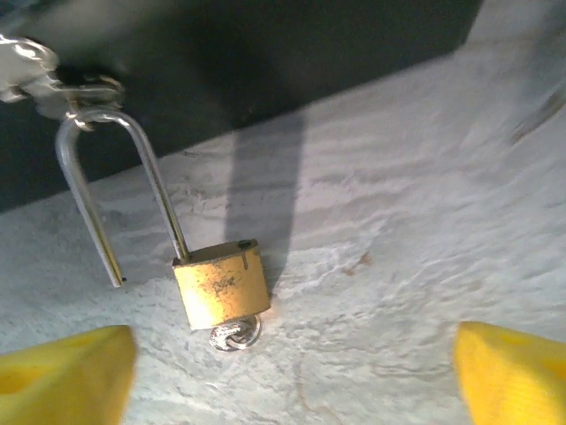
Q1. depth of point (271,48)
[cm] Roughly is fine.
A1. 10

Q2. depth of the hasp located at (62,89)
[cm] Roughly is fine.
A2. 8

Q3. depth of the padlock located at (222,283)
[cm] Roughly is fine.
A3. 12

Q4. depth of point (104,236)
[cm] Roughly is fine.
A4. 10

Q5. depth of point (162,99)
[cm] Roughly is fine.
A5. 11

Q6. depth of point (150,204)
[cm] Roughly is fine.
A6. 15

